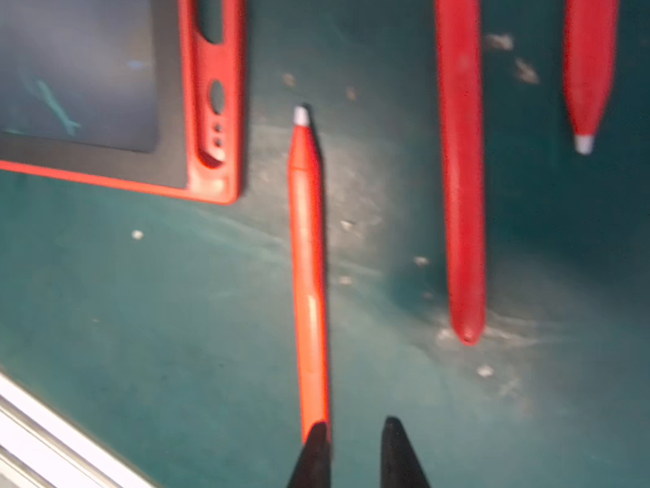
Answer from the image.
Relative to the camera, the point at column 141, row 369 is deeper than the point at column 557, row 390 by 2 inches.
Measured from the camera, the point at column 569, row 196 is 4 inches away.
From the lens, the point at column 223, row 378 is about 6 inches away.
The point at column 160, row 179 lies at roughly 5 inches from the camera.
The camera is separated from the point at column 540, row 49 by 3 inches.
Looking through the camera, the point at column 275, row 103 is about 4 inches away.
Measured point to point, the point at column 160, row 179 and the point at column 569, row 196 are 4 inches apart.
